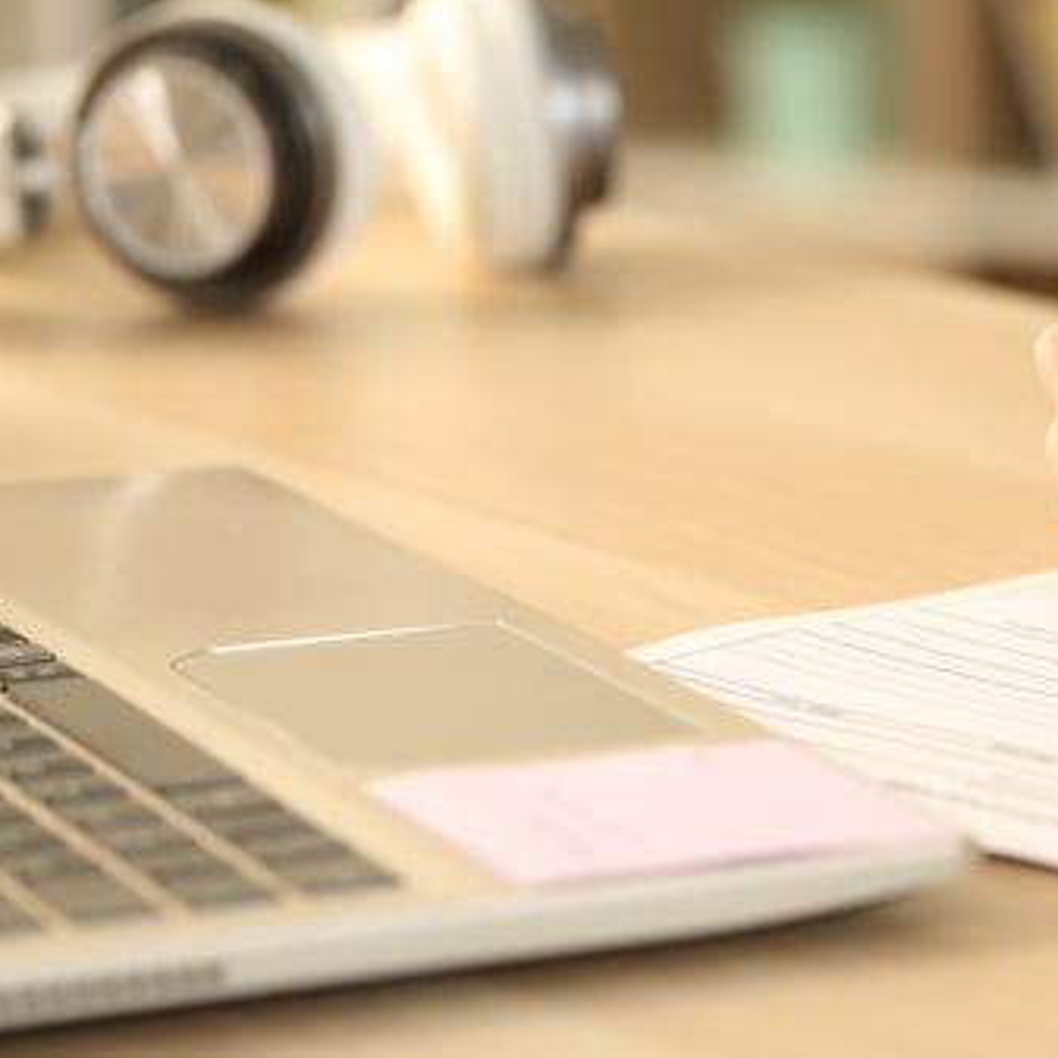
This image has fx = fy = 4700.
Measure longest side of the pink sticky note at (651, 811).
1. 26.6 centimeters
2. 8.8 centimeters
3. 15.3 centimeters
2
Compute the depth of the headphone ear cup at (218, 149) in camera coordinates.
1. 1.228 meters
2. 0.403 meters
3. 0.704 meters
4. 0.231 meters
1
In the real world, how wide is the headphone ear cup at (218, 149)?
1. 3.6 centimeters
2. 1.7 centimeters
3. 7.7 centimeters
3
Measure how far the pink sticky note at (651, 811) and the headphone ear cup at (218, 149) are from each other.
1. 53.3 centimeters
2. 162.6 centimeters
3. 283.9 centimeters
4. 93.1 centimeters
1
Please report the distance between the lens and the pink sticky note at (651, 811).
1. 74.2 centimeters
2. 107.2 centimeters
1
